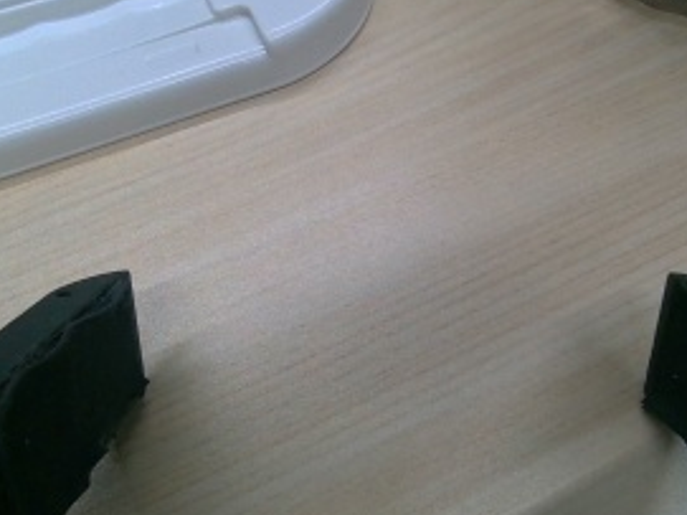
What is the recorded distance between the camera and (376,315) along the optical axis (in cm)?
10.6

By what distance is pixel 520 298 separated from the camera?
0.351 feet

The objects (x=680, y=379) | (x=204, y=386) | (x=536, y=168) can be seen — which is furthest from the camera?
(x=536, y=168)

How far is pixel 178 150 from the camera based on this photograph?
0.407ft

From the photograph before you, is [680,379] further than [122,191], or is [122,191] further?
[122,191]

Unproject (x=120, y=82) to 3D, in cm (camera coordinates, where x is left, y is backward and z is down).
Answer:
(4.9, -12.1, -3.8)

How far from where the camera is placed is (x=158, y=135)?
126mm

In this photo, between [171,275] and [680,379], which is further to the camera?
[171,275]

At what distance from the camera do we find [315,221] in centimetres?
11.5

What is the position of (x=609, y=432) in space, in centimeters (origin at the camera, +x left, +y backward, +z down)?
(-4.7, -9.5, 3.1)

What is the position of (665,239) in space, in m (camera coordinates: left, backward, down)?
(-0.066, -0.113, -0.004)

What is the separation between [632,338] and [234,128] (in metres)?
0.094

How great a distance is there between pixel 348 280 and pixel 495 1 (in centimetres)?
8.9

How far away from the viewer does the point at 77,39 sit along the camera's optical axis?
0.129 meters

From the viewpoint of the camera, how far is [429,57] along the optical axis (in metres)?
0.136

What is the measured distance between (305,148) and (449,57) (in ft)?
0.146

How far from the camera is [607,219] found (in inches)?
4.52

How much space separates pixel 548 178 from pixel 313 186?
0.168ft

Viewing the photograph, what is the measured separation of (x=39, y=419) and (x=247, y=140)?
77 millimetres

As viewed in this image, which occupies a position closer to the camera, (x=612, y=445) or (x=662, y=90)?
(x=612, y=445)

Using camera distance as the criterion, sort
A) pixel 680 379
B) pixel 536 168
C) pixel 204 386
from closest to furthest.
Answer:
pixel 680 379 < pixel 204 386 < pixel 536 168

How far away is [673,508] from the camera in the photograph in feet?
0.294

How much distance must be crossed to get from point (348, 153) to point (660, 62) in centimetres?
8.1
